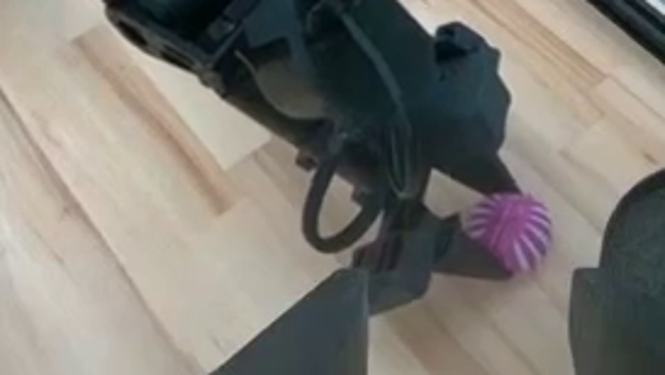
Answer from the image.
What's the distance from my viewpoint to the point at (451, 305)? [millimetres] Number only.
504
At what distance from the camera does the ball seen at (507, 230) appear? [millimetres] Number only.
480
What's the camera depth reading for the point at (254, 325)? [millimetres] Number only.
518
